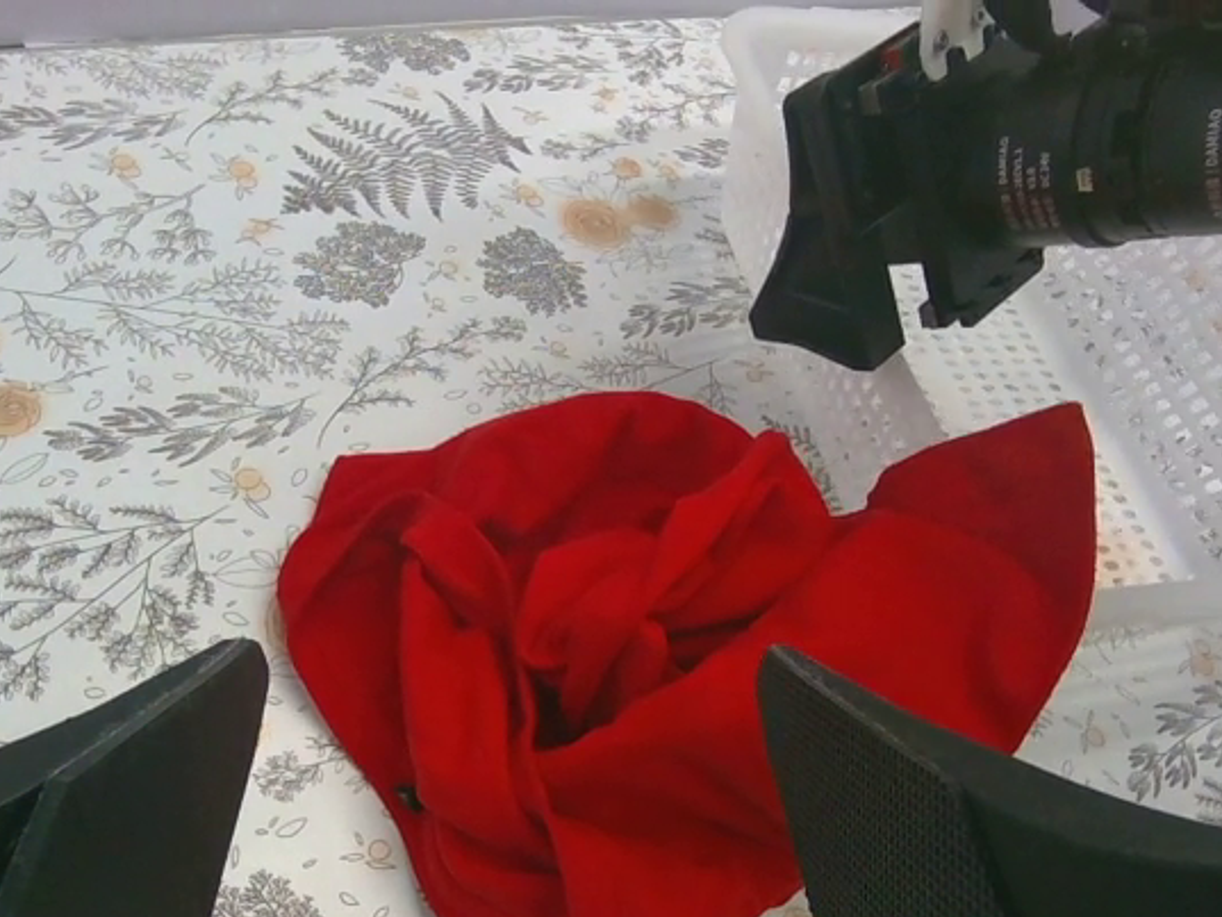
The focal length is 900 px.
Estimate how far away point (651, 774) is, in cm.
25.8
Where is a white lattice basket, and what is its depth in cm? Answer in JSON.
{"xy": [1138, 331], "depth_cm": 55.4}
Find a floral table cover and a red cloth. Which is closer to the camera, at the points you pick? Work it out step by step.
Floral table cover: pixel (203, 271), depth ≈ 42.8 cm
Red cloth: pixel (538, 604), depth ≈ 28.9 cm
Compare the depths: 28.9 < 42.8
Closer: red cloth
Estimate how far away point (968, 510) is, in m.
0.290
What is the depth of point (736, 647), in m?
0.267
